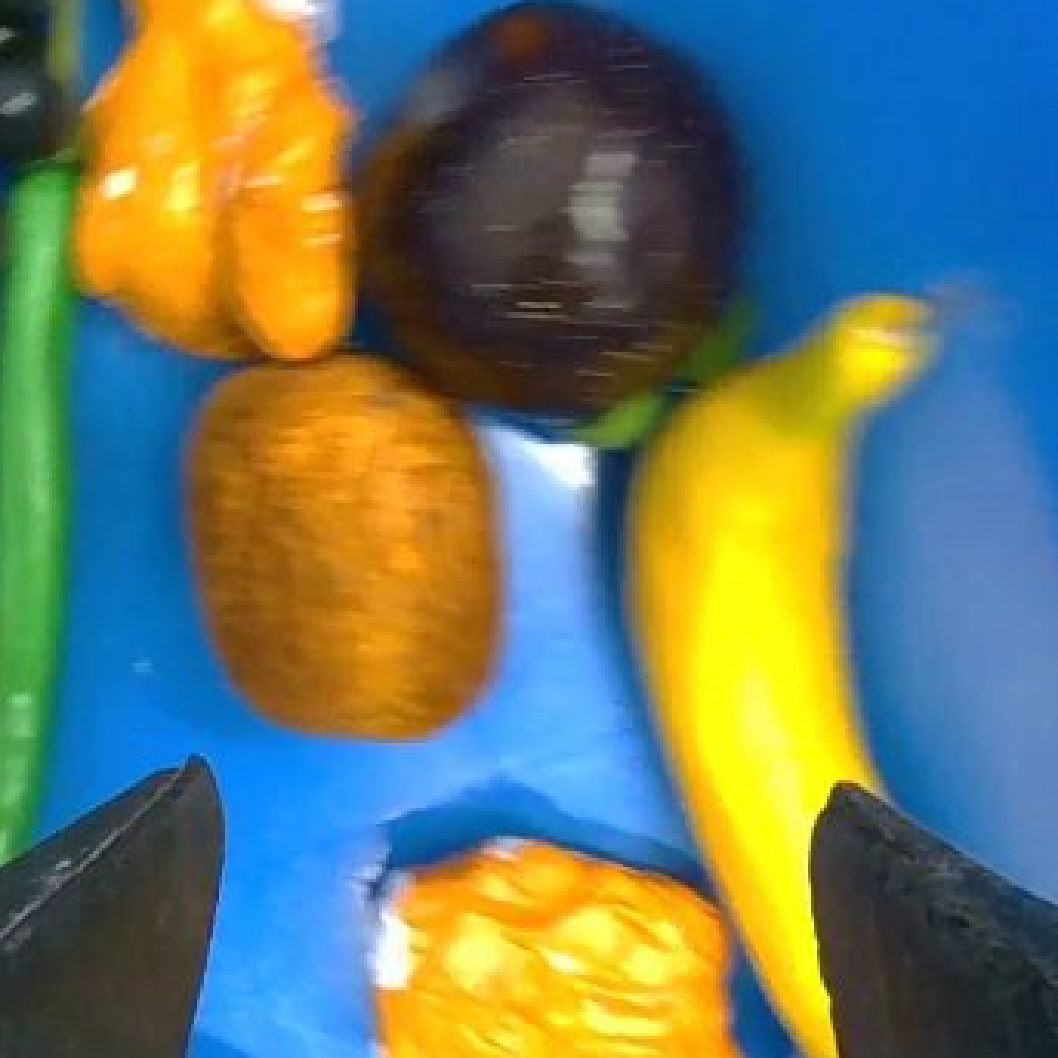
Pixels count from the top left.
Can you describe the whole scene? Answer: Several food-like items are spread over a shiny blue surface, including a banana, a fuzzy brown oval fruit, a dark glossy round object and bumpy orange pieces. A long green item runs along the left side, and two dark gripper fingers come in from the bottom corners. The image is somewhat blurred, as if the camera were moving.
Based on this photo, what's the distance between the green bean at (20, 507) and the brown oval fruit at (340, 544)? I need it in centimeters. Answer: About 6.1 centimetres
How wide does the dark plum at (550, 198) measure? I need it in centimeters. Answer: About 5.7 centimetres
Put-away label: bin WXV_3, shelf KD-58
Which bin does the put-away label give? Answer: Bin WXV_3
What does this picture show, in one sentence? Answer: A gripper's two dark fingers reach over a blue surface holding a banana, a brown oval fruit, a dark round fruit-like object, bumpy orange items and a long green item.
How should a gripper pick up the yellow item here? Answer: Grasp it gently around the middle so that it isn't squashed.
